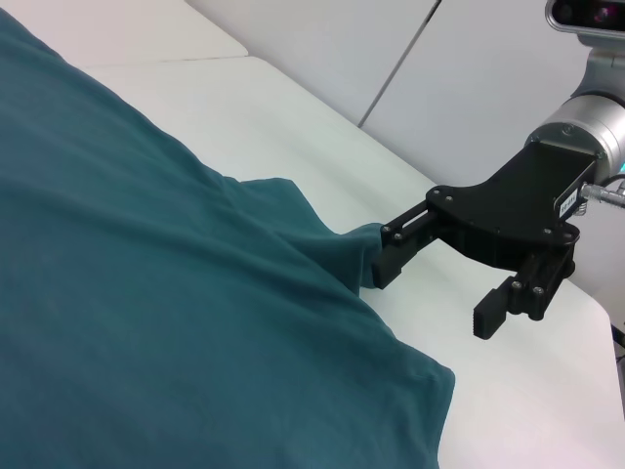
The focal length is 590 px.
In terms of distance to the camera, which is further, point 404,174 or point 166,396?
point 404,174

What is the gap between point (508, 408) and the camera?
0.467 meters

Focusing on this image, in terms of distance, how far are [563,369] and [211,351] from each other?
378 millimetres

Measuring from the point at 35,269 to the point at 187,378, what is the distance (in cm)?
10.2

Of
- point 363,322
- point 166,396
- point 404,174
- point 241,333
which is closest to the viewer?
point 166,396

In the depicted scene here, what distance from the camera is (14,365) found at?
0.277m

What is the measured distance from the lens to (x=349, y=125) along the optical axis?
0.816m

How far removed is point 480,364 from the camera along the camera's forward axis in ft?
1.635

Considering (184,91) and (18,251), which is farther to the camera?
(184,91)

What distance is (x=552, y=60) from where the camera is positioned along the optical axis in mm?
708

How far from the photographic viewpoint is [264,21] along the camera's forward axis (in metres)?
0.845

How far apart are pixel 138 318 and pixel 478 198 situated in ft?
0.685

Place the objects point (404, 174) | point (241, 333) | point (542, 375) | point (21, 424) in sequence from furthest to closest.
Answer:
point (404, 174), point (542, 375), point (241, 333), point (21, 424)

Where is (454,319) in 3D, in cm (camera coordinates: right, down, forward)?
(13.4, 7.2, 53.7)

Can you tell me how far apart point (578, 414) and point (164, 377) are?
1.234 feet

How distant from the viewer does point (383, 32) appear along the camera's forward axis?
2.570ft

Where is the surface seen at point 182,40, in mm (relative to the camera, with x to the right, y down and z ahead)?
(-152, -243, 736)

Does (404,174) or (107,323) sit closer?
(107,323)

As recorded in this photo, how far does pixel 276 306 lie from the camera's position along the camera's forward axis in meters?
0.407

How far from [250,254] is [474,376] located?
207 millimetres

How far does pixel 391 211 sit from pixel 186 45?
32.6 centimetres

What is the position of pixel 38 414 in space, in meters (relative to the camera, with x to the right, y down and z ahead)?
(-0.118, 0.078, 0.265)

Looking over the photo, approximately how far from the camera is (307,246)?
1.503ft
